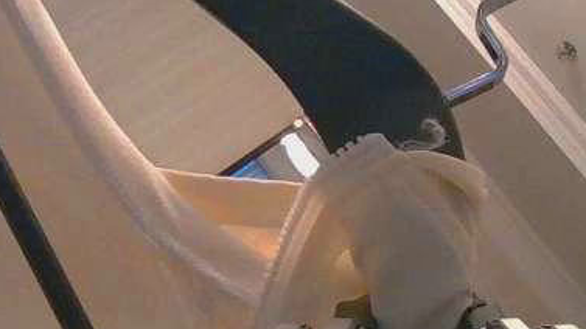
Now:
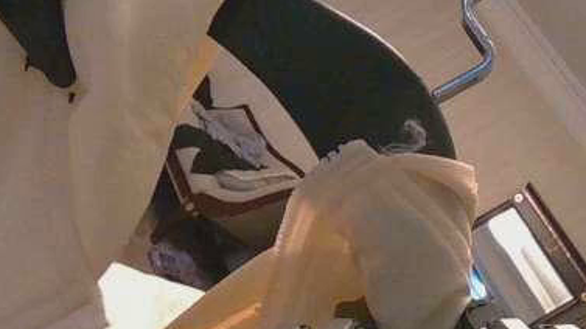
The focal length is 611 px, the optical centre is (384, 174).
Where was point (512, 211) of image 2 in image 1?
[293, 137]
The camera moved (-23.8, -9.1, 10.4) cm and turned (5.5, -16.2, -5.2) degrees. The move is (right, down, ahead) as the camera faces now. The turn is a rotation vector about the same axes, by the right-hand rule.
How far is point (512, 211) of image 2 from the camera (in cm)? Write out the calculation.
In image 1: (293, 137)
Lens distortion: small
Corrected for the turn = (293, 137) rotated by (-5.5, 16.2, 5.2) degrees = (468, 196)
Parallax in x = 468 - 512 = -44 px
Pixels from centre = 468 - 384 = 84 px
Depth = (focal length × move right - pixels from centre × move ahead) / parallax = (611 × (-23.8) - 84 × 10.4) / (-44) = (-14541.8 - 873.6) / (-44) = -15415.4 / (-44) = 350.3 cm
